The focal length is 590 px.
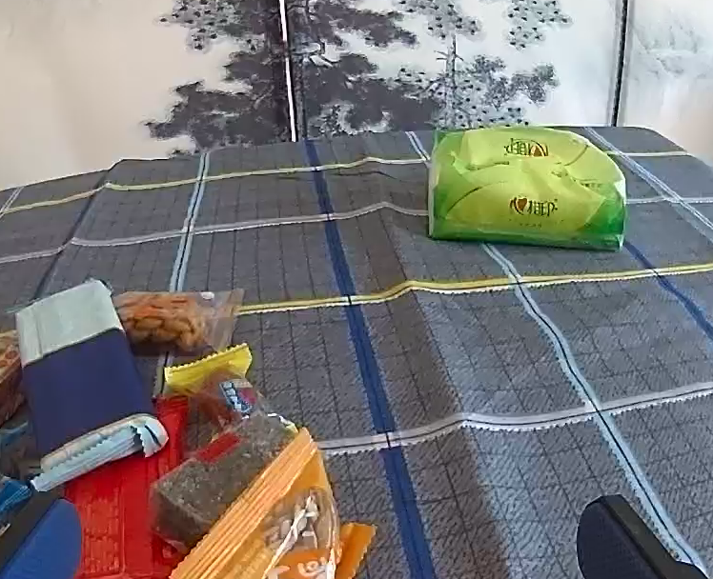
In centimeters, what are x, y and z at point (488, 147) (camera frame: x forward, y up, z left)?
(39.1, 9.9, -9.1)

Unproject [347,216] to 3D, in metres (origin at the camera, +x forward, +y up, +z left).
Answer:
(0.434, 0.054, 0.007)

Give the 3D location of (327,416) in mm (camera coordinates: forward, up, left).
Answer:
(265, -58, 13)

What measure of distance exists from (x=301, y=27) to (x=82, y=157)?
1.067 ft

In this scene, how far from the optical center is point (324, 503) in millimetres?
180

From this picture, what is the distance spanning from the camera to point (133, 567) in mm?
182

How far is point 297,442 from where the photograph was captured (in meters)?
0.19

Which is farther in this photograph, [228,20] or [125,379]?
[228,20]

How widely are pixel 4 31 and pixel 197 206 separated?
41.4 centimetres

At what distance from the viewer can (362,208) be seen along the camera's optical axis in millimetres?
439

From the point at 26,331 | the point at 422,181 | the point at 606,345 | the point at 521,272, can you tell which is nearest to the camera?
the point at 26,331

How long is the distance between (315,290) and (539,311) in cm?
13.3

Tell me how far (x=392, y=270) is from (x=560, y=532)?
0.20 metres

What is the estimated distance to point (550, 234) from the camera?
1.240ft

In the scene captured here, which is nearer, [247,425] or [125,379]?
[247,425]

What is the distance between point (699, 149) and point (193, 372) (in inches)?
37.48

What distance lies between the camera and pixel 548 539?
0.663 feet

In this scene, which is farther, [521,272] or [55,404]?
[521,272]

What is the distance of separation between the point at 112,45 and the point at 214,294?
473mm

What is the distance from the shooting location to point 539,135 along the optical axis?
403 mm

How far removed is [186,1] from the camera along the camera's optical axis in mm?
611

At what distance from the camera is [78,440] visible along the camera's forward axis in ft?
0.71

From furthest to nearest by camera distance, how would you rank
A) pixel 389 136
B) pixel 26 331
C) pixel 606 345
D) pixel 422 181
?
1. pixel 389 136
2. pixel 422 181
3. pixel 606 345
4. pixel 26 331
